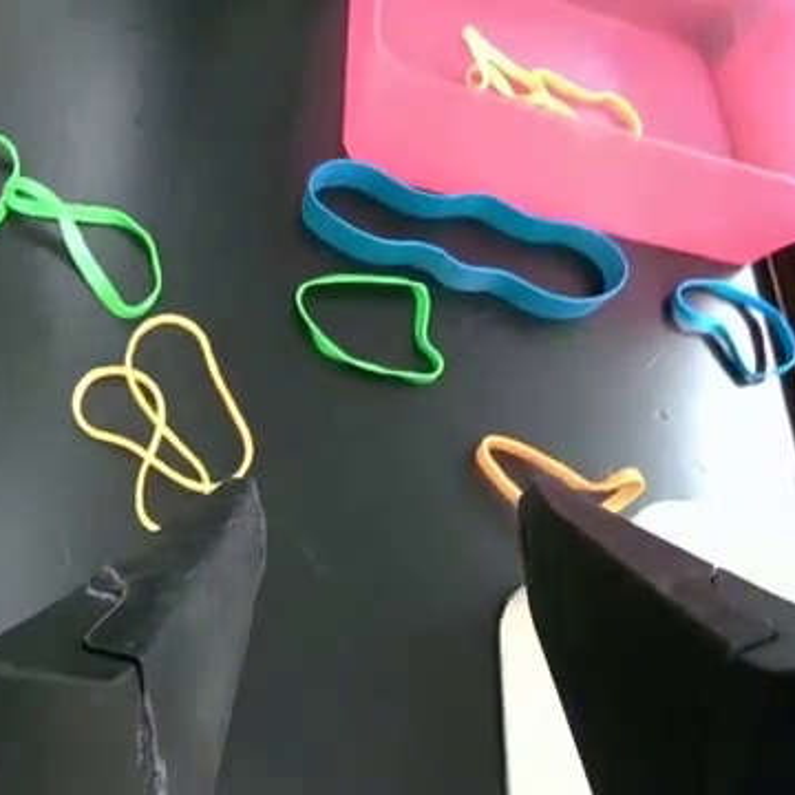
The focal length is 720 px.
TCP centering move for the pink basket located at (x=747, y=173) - right by 17.2 cm, up by 3.6 cm
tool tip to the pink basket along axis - 23.5 cm
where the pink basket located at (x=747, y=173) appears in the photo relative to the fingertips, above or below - above
